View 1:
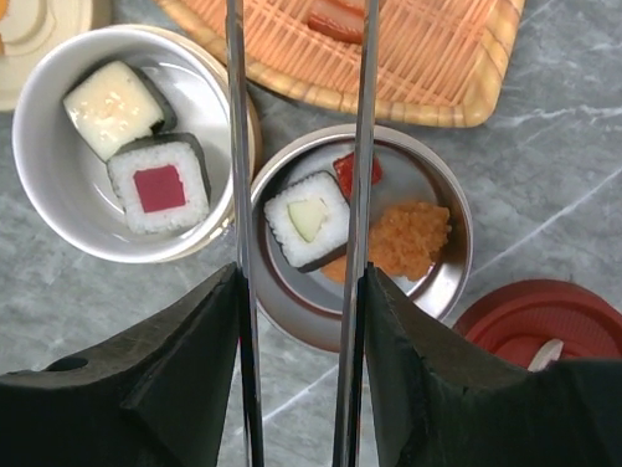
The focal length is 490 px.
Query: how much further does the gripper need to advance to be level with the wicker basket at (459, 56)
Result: 13.2 centimeters
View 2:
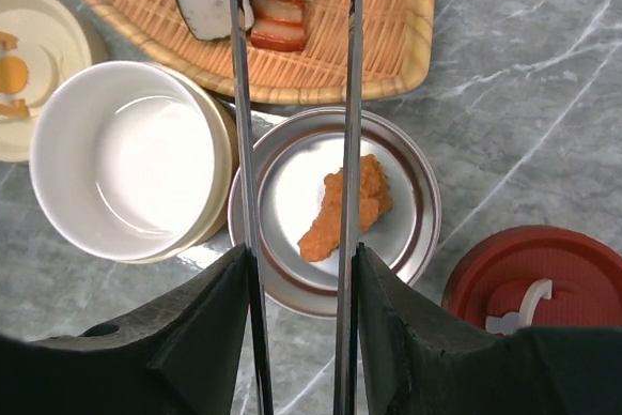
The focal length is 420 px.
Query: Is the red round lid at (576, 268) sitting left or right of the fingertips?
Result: right
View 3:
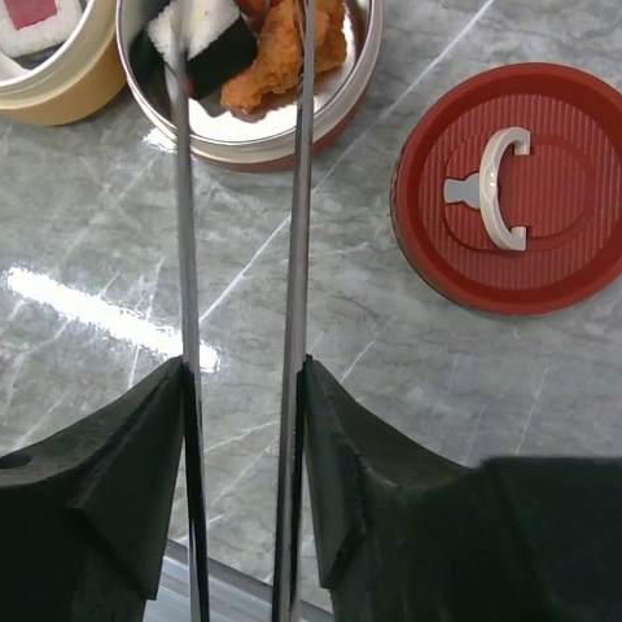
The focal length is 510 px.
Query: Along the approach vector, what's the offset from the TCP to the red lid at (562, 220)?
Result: 10.0 centimeters
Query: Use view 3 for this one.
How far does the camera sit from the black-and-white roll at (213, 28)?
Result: 22.1 centimeters
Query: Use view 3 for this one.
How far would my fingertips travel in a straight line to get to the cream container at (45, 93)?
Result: 17.5 centimeters
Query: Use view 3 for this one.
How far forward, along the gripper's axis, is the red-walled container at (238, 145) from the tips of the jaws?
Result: 11.2 centimeters
